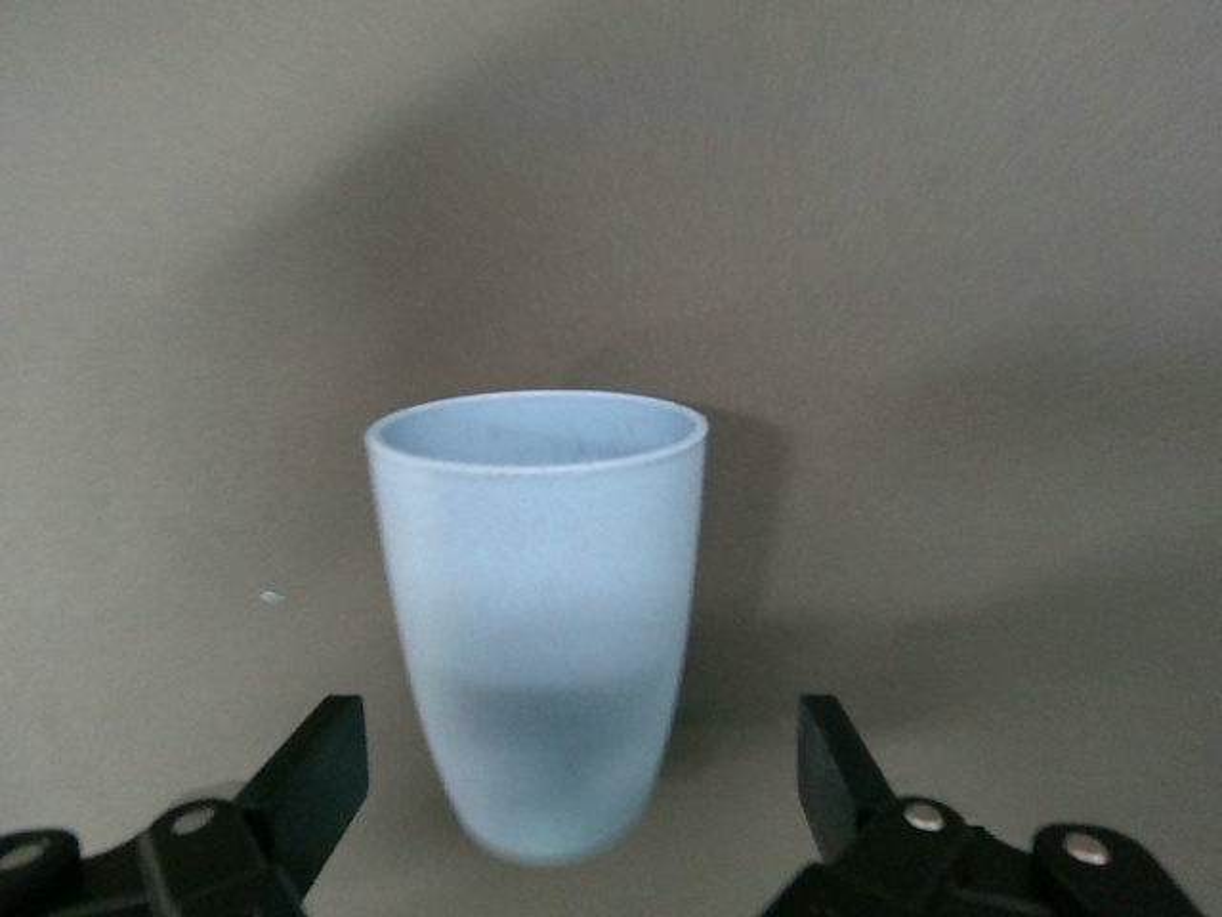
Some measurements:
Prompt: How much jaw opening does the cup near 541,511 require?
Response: Approx. 7.0 cm.

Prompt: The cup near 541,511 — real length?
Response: Approx. 12.0 cm.

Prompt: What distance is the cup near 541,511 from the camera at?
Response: Approx. 14.6 cm.

